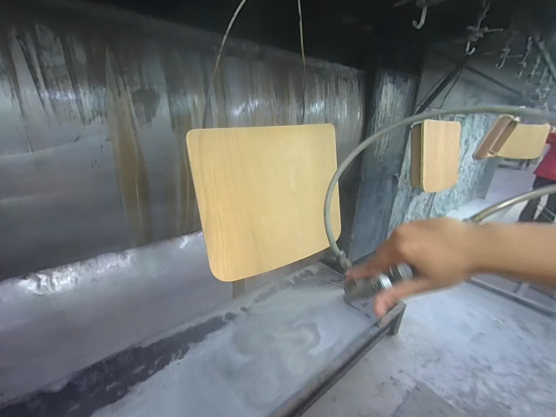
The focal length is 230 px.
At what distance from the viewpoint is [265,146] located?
0.636 m

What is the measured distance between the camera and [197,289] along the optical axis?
2.052 metres

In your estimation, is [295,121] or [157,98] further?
[295,121]

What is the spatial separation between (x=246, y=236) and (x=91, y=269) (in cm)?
147.2

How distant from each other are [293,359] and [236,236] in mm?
1589

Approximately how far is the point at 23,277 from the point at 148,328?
842 mm

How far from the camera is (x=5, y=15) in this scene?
0.850 metres

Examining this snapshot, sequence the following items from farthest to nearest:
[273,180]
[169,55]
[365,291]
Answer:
[169,55], [273,180], [365,291]

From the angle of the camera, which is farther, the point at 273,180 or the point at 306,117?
the point at 306,117

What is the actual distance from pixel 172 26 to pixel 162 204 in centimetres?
91.2

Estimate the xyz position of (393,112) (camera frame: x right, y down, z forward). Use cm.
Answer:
(122.4, -101.4, 249.5)

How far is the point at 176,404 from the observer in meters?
1.476

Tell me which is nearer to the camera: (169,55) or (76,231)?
(169,55)

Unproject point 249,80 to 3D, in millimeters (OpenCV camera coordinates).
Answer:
(-180, -798, 1468)

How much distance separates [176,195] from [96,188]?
37.8 centimetres

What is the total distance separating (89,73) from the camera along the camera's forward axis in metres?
1.016

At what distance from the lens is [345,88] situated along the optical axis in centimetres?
205.1

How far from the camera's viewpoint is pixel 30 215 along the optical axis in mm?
1137

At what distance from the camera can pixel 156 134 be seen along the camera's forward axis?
1.219 meters

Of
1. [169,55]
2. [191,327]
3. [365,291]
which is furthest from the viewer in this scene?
[191,327]

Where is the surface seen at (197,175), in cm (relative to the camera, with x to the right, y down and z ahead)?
(-18.6, -7.7, 54.5)

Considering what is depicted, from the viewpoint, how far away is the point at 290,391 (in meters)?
1.520

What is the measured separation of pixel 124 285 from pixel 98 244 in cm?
36.7
